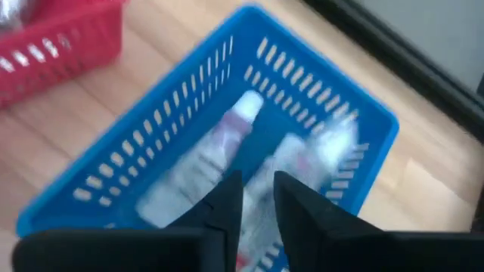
The approach depth from the fingertips to the blue basket seen at (318, 98) is about 0.061 meters.
In this image, the blue basket seen at (318, 98) sits on the gripper's right.
In the gripper frame, the vertical correction needed to align with the blue basket seen at (318, 98) is 0.024 meters up.
